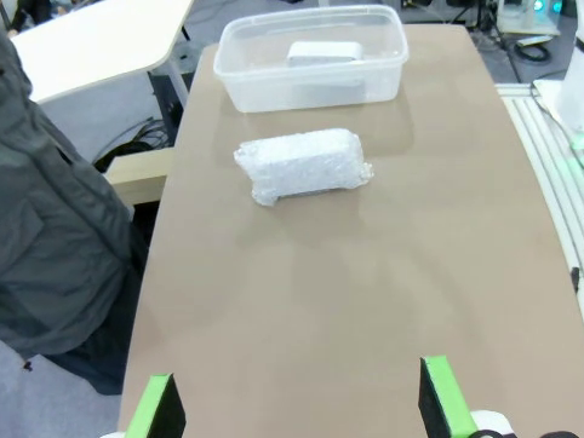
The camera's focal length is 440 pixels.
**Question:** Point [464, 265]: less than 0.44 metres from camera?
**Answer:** no

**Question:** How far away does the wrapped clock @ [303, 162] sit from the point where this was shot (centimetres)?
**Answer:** It's roughly 59.8 centimetres from the lens.

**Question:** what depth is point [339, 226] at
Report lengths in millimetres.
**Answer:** About 610 millimetres from the camera.

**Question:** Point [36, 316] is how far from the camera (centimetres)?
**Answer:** Approximately 56.2 centimetres.

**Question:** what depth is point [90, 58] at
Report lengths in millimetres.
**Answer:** Roughly 1071 millimetres from the viewpoint.

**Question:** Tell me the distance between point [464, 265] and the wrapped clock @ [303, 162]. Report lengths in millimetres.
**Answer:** I get 256 millimetres.

